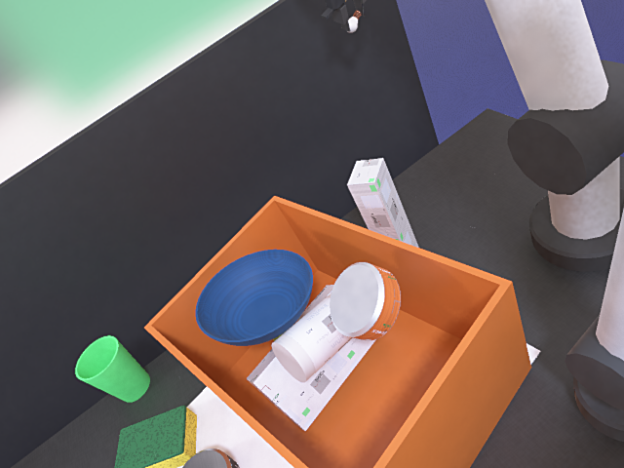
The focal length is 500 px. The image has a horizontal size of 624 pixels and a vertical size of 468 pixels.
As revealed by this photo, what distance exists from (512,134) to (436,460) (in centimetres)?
37.0

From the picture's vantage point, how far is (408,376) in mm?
645

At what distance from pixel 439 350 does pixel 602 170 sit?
0.956ft

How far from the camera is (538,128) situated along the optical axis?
21.18 inches

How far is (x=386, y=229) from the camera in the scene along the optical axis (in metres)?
0.69

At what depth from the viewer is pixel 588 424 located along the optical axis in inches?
20.77

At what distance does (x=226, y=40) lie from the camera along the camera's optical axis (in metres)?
0.90

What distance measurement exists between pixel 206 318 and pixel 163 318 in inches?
2.72

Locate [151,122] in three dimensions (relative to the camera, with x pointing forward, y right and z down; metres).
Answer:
(0.905, -0.289, -0.201)

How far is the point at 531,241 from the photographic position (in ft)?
2.35

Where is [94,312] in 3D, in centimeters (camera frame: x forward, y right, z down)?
(102.5, -44.5, 16.0)

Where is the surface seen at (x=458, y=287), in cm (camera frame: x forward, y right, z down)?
(54.8, 16.2, 5.9)

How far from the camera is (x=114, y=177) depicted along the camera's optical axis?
91.9cm

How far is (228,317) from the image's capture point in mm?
663

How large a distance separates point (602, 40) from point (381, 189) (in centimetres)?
235.8

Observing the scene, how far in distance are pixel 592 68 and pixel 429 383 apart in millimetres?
403

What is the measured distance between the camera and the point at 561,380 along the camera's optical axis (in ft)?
1.87

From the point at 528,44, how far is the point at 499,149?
391 mm
